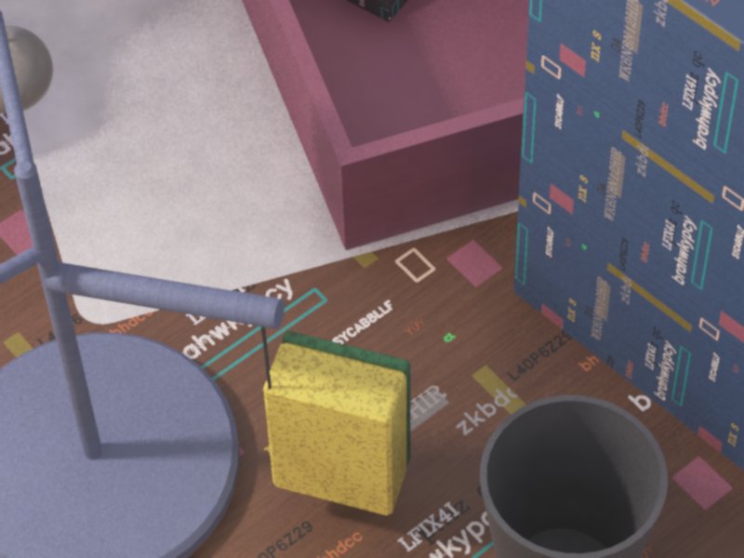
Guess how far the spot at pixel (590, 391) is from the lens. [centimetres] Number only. 119.8
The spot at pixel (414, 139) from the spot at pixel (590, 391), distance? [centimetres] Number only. 15.5
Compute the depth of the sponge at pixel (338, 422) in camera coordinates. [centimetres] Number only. 107.0
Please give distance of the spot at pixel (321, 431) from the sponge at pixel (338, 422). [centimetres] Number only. 1.5
